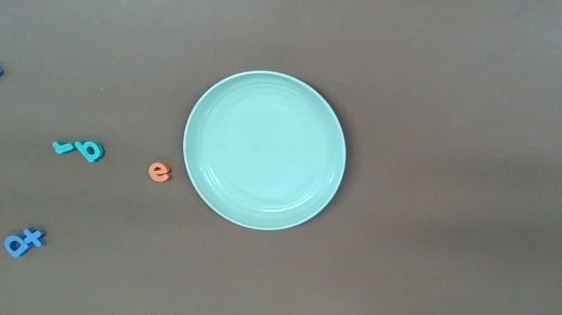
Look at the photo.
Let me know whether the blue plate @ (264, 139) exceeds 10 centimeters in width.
yes
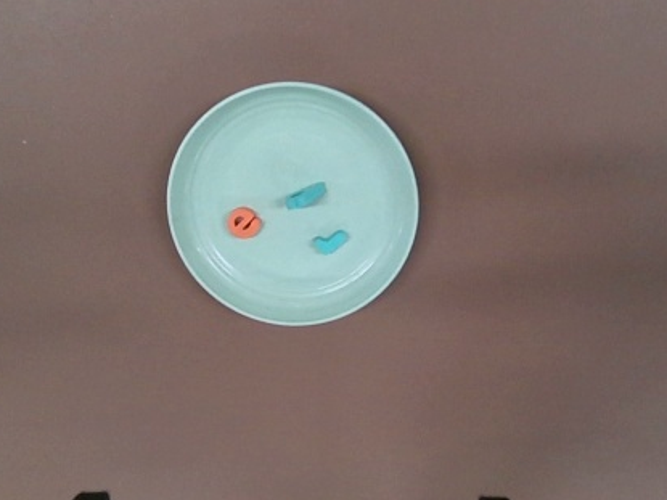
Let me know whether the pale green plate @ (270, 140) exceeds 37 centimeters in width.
no
